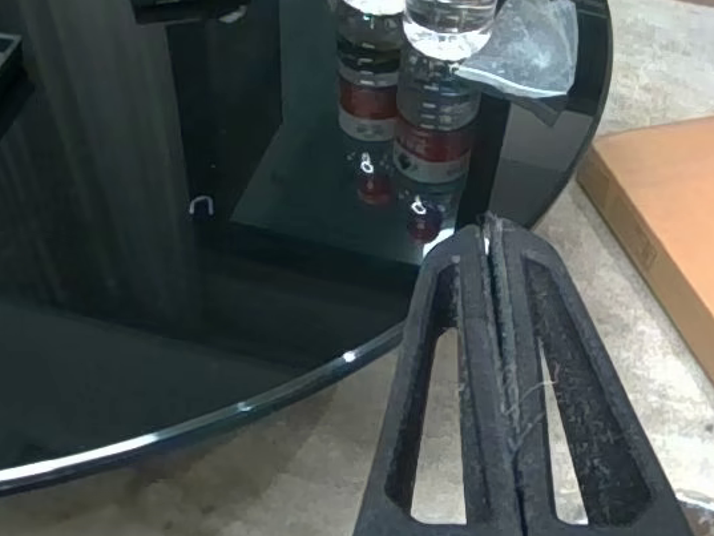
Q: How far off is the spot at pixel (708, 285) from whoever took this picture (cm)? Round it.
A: 101 cm
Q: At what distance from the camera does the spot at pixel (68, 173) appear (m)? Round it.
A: 0.50 m
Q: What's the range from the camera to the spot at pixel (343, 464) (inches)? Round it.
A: 35 in
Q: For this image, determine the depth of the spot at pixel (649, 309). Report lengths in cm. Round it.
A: 106 cm
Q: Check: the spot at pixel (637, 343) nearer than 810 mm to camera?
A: no
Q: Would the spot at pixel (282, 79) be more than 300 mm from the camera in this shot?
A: yes
